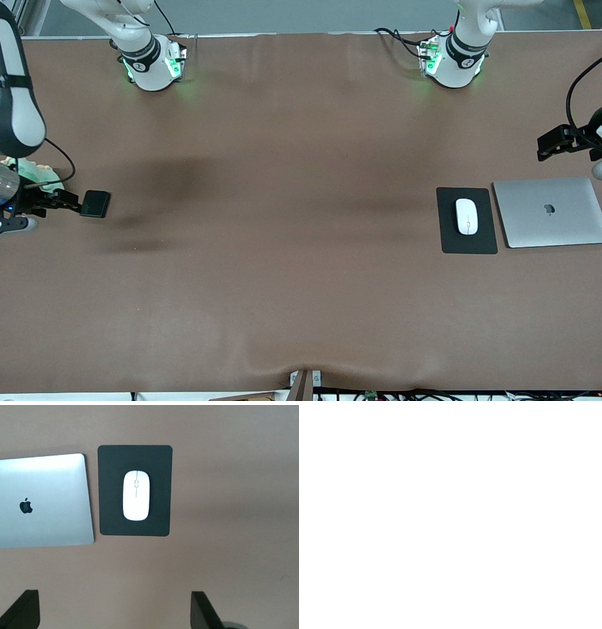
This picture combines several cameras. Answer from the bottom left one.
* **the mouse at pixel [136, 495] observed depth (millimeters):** 560
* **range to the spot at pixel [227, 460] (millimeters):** 569
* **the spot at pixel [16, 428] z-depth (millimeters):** 536
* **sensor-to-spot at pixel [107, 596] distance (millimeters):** 650
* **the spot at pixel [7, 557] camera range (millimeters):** 615
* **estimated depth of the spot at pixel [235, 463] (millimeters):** 572
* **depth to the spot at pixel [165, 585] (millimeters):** 646
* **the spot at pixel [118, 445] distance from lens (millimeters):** 553
